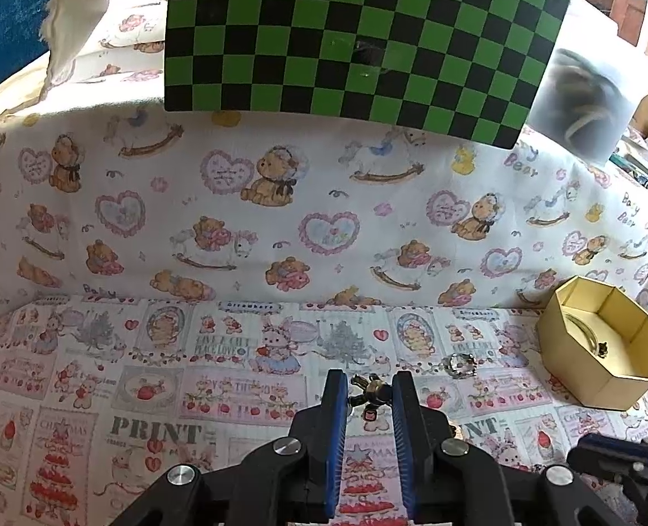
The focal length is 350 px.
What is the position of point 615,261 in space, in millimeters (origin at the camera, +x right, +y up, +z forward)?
(271, 8, 240)

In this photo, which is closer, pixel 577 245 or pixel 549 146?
pixel 549 146

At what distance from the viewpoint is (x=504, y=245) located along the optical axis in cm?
22.1

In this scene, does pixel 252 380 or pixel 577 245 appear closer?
pixel 252 380

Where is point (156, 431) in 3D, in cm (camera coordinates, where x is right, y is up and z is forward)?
(-9.1, -8.5, 15.1)

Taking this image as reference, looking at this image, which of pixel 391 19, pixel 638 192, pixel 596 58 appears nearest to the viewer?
pixel 391 19

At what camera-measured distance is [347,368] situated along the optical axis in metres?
0.205

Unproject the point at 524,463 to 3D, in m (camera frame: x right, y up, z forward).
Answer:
(0.117, -0.119, 0.154)

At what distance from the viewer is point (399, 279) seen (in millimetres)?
238

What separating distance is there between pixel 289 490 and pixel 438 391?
0.157 m

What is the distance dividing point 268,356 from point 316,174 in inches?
4.32

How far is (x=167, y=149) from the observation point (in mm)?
162

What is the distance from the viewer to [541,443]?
16.5 cm

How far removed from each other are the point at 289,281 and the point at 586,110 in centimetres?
24.5

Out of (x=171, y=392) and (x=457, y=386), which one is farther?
(x=457, y=386)

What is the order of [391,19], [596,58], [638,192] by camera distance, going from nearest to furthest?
[391,19], [596,58], [638,192]

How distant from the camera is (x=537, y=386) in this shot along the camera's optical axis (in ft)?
0.670

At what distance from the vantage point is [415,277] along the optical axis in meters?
0.238

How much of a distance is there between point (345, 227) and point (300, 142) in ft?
0.199

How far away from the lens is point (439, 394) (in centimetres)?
19.6

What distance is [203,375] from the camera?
184mm

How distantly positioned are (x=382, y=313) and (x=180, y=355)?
5.53 inches

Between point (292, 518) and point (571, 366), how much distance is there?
231 millimetres
